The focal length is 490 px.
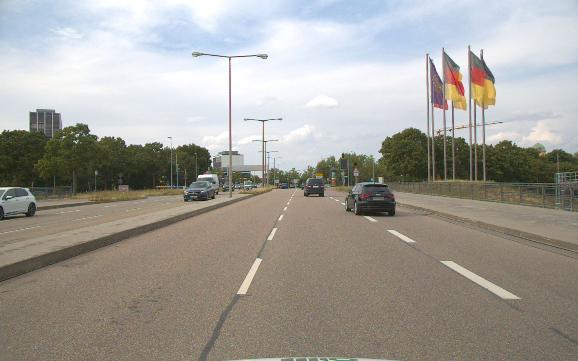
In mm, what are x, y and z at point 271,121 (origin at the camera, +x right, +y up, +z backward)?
(-3338, 7903, -71334)

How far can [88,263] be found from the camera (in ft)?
27.7

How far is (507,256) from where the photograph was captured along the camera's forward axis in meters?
9.85

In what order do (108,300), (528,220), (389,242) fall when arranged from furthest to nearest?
1. (528,220)
2. (389,242)
3. (108,300)

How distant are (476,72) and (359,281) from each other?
69.3m

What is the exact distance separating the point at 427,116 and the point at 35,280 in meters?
71.7

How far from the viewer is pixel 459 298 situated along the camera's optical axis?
616 centimetres

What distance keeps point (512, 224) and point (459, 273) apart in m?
8.03

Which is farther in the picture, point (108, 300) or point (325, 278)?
point (325, 278)

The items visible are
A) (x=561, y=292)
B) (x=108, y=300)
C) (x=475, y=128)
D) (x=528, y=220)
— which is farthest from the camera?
(x=475, y=128)

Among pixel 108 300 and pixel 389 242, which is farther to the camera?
pixel 389 242

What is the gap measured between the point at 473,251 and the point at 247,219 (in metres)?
9.94

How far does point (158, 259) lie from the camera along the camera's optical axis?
29.5 ft

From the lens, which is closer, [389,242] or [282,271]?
[282,271]

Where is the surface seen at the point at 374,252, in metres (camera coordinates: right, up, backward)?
(1.70, -1.51, -10.24)

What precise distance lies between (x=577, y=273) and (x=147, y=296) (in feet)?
22.4

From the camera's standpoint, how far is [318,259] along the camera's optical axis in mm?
9372

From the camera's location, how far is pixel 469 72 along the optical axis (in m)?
70.1

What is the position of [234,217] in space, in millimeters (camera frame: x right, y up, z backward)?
(-2354, -1517, -19398)

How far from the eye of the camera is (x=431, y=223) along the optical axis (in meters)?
17.6

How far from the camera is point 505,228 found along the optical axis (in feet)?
48.6

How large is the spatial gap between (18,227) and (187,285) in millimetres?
14338

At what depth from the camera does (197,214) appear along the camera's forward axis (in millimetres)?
20250
